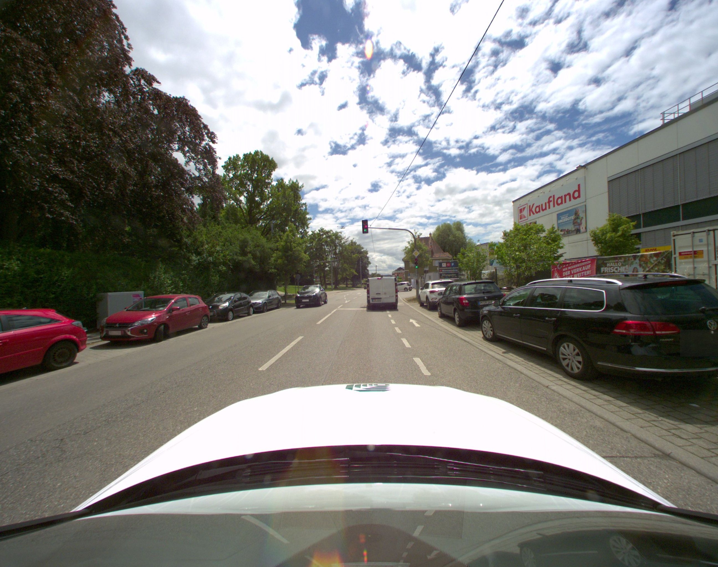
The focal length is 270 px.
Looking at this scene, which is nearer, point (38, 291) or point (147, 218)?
point (38, 291)

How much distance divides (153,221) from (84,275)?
188 inches

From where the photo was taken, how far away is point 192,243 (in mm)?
17809

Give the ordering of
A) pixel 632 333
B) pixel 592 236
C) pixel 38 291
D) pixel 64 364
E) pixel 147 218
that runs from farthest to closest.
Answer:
pixel 592 236, pixel 147 218, pixel 38 291, pixel 64 364, pixel 632 333

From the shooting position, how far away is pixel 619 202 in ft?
72.3

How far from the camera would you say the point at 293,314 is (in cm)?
1447

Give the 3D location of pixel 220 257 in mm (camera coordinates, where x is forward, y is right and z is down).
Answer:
(19108, -10219, -1753)

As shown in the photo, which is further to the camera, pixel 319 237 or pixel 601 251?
pixel 319 237

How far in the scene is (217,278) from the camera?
1986 centimetres

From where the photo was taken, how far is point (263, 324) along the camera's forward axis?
1141 centimetres

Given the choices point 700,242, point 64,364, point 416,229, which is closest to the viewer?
point 64,364

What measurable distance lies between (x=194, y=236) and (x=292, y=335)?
16.9 m

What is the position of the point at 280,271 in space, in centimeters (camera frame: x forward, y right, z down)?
(2424, -757, -95)

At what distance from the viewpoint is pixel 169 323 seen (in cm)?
923

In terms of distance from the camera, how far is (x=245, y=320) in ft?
44.4

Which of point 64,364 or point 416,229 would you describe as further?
point 416,229

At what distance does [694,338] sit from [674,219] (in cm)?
2351

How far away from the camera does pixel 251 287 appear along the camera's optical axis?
24864 millimetres

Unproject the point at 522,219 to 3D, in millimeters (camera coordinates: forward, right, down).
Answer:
(34553, 20413, -7920)

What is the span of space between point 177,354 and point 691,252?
1748cm

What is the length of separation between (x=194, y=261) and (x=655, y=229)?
32000mm

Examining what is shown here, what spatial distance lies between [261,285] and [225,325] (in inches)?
620

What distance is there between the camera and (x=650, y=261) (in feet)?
37.9
